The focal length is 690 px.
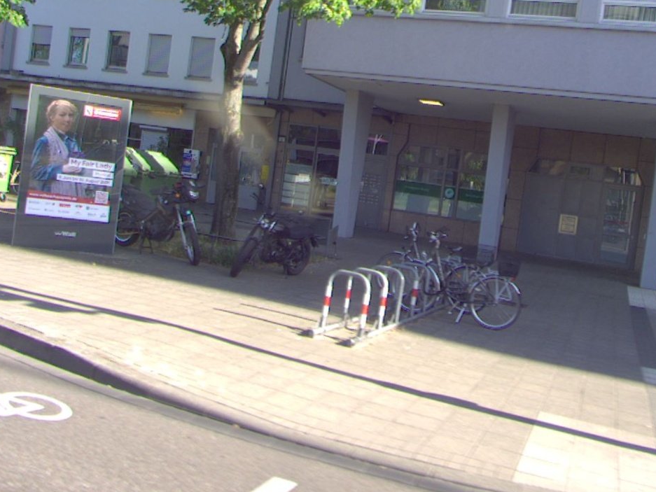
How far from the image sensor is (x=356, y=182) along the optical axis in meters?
19.6

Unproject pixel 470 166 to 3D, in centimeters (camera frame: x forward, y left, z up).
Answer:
(2666, -561, 302)

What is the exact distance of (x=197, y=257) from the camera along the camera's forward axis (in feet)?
35.8

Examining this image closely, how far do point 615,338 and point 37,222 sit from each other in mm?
8689

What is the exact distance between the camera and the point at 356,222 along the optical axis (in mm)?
20063

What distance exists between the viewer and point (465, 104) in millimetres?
18357

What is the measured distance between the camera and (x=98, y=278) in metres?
8.83

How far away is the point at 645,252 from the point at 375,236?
26.3 ft

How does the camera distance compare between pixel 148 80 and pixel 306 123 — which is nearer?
pixel 306 123

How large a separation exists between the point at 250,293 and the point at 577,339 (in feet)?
14.6

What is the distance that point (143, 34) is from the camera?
2734 centimetres

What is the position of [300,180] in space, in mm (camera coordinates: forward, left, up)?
(25022, 950, 2275)

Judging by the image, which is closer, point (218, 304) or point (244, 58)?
point (218, 304)

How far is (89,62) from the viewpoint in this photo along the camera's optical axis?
28360mm

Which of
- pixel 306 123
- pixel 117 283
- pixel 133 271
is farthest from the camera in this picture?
pixel 306 123

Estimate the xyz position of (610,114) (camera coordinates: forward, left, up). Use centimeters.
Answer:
(1630, -695, 310)

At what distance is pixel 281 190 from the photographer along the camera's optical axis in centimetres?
2523

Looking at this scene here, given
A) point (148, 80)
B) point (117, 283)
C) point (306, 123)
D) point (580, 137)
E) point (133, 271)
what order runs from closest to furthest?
point (117, 283), point (133, 271), point (580, 137), point (306, 123), point (148, 80)

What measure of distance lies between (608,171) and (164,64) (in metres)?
17.2

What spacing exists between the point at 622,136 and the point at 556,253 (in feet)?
13.1

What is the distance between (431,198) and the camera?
75.4 ft

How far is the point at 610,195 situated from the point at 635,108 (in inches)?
243

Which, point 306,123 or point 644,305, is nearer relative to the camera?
point 644,305
